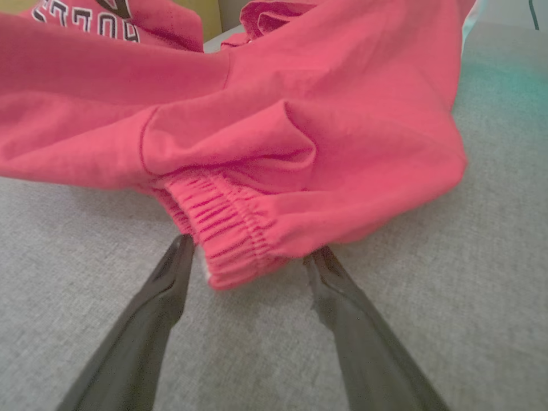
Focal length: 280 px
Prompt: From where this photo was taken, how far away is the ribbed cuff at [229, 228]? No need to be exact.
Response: ~4in

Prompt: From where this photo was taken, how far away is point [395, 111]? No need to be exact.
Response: ~6in

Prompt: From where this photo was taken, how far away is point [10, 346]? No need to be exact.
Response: ~4in

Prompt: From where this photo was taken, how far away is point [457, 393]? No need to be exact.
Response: ~4in

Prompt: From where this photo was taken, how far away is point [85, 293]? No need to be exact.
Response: ~4in

